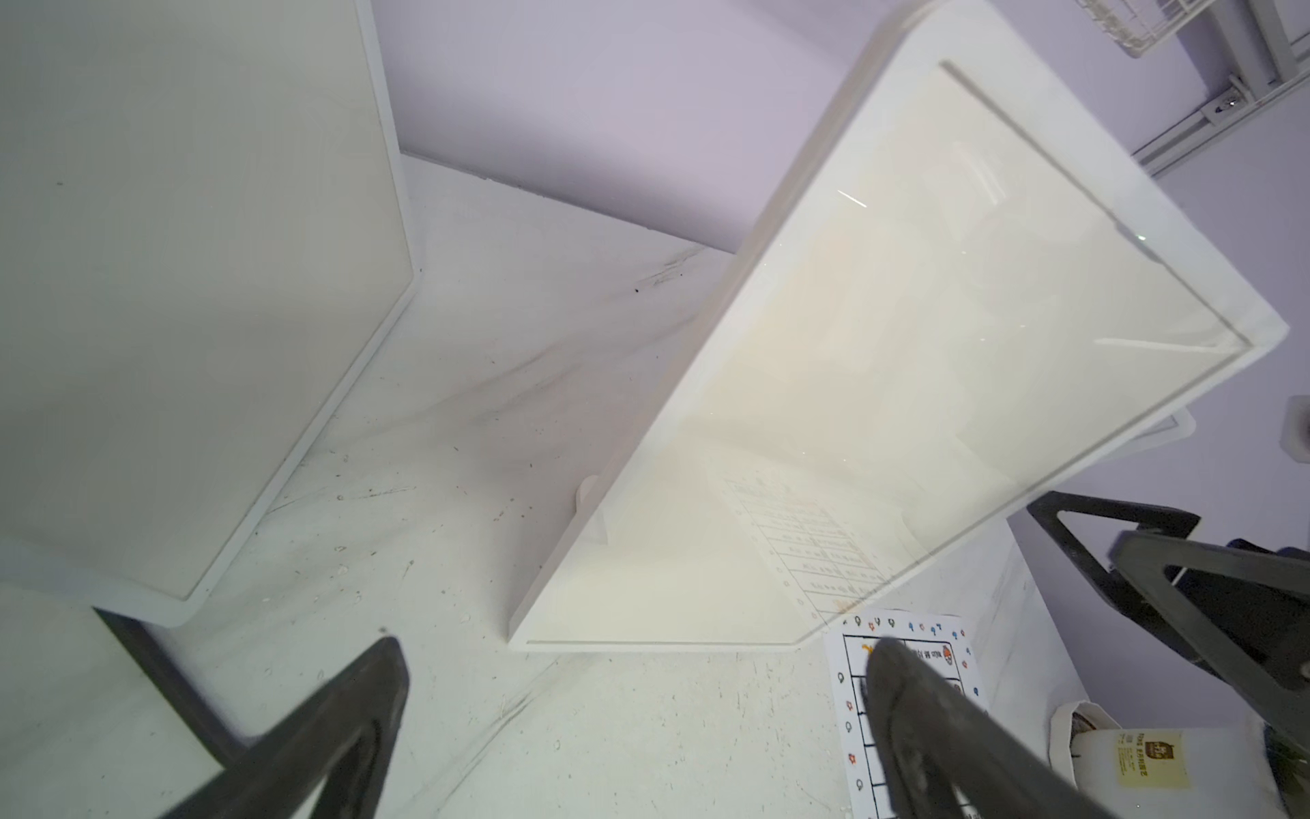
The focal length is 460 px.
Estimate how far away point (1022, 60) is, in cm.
9.9
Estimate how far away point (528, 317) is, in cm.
37.3
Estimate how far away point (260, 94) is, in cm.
16.8
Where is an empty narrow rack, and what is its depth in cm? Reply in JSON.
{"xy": [922, 341], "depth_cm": 15.4}
